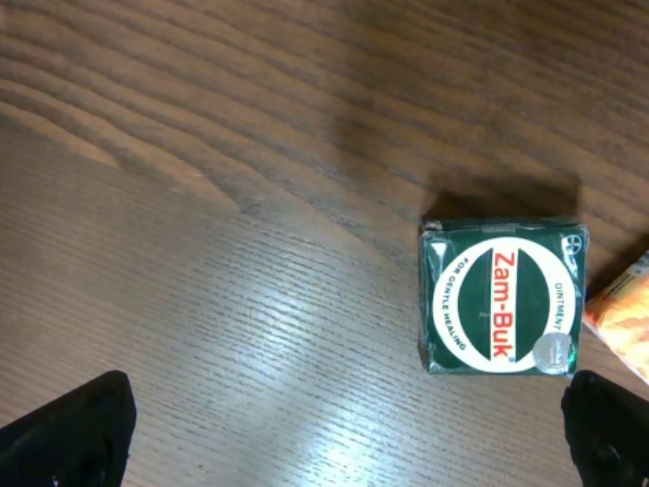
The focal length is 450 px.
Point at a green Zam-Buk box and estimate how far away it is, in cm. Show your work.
Position in the image: (501, 266)
Edge pixels: (421, 297), (583, 297)
Span in the image = 583 - 421 = 162 px
Actual span ≈ 6.2 cm
Depth = focal length × actual span / span in the image = 450 × 6.2 / 162 = 17.2 cm
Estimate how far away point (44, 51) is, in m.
0.20
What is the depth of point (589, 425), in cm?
8.3
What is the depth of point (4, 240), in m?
0.22
